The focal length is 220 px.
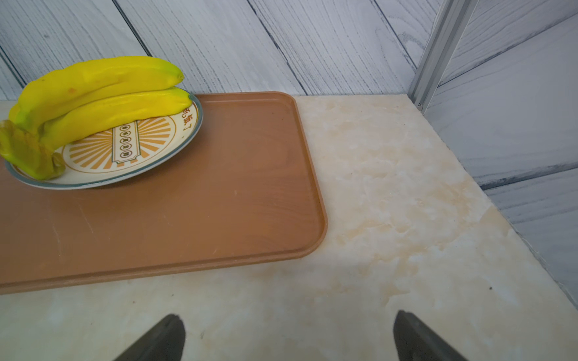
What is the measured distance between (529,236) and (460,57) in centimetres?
25.2

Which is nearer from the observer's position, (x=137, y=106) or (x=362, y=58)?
(x=137, y=106)

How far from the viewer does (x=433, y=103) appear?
393 mm

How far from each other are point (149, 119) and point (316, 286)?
0.285m

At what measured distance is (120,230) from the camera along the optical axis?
20.0 centimetres

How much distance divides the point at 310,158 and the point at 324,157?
1.01 inches

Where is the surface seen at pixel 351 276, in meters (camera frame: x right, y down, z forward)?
(0.052, 0.075, 0.182)

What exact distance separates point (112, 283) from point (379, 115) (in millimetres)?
378

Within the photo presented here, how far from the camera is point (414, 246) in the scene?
0.202 meters

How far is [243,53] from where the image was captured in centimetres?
36.0

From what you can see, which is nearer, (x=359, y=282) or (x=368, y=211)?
(x=359, y=282)

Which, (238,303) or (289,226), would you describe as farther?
(289,226)

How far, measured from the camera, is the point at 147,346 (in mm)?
70

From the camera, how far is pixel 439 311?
0.167 meters

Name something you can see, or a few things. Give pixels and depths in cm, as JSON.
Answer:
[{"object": "tray", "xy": [183, 220], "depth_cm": 21.0}]

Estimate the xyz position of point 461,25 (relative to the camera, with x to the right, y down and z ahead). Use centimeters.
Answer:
(24.7, -20.6, 32.5)

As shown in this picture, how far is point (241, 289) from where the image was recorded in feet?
0.569

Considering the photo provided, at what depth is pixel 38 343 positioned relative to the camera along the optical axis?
148 mm
